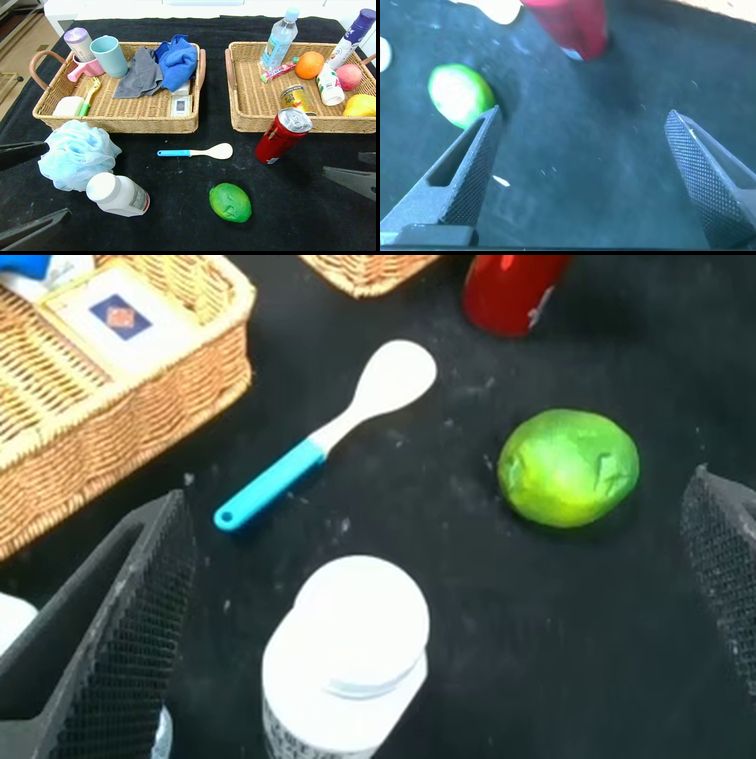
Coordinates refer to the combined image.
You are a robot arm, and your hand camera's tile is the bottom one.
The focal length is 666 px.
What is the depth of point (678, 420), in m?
0.453
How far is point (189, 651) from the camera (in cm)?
32.5
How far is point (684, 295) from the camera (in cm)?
51.9
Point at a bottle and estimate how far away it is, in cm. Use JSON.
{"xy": [341, 669], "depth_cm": 18.9}
